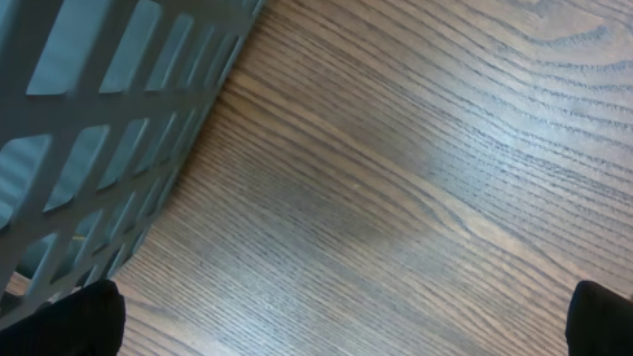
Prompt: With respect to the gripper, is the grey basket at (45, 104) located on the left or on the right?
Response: left

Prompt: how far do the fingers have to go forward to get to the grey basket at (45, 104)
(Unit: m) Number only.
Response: 0.015

